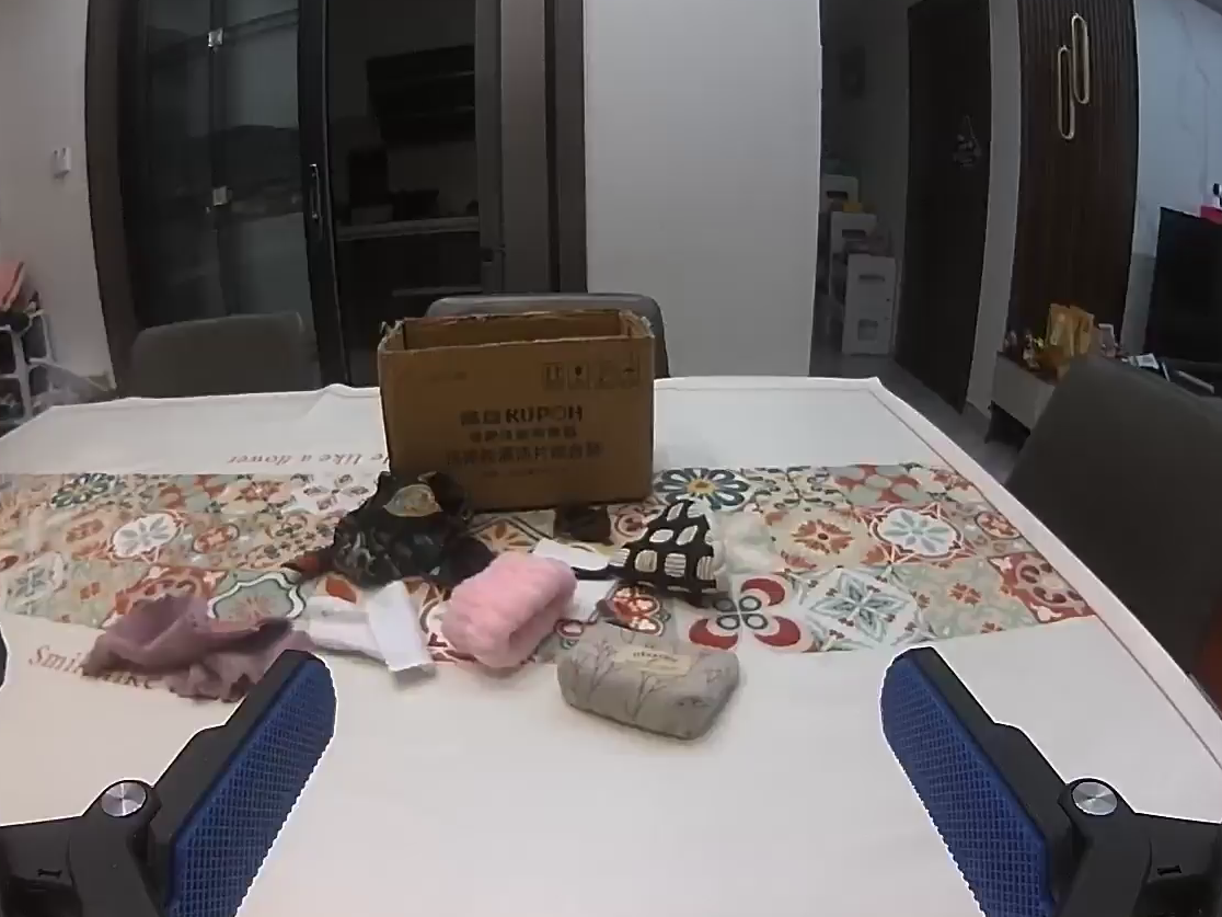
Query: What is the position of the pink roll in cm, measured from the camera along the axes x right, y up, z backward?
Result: [-6.1, -9.0, -40.3]
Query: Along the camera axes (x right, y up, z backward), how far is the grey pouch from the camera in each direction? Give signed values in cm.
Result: [2.3, -12.3, -35.7]
